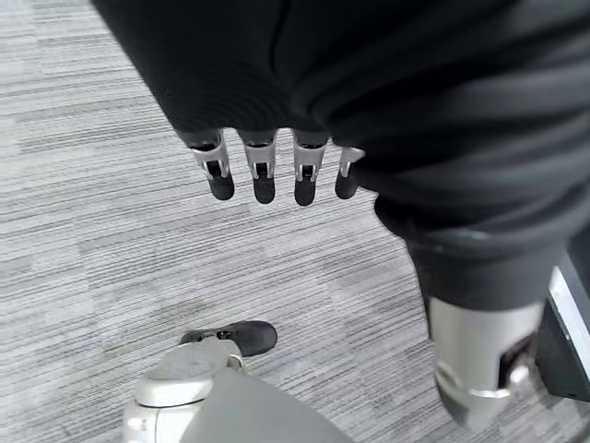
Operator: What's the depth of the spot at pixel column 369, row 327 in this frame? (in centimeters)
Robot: 67.1
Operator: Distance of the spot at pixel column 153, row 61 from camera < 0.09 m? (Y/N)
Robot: Y
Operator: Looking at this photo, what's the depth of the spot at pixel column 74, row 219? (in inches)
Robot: 22.6
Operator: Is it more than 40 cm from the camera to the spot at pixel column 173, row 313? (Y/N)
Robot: Y
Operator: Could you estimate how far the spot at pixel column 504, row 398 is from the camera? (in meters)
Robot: 0.076
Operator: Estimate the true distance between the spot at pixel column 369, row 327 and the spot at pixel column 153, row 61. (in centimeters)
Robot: 68.0
